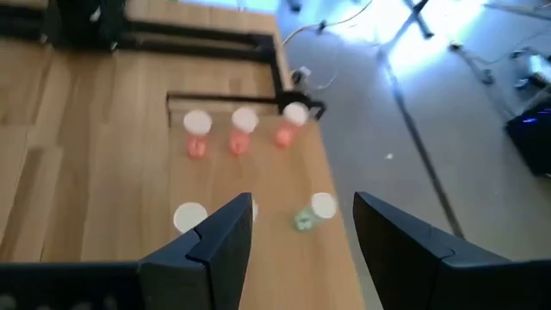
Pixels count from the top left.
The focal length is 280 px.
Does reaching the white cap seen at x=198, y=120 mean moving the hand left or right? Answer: left
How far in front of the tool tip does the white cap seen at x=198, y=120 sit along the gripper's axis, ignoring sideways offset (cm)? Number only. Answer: 17.5
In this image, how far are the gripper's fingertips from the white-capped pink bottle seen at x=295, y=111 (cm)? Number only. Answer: 22.2
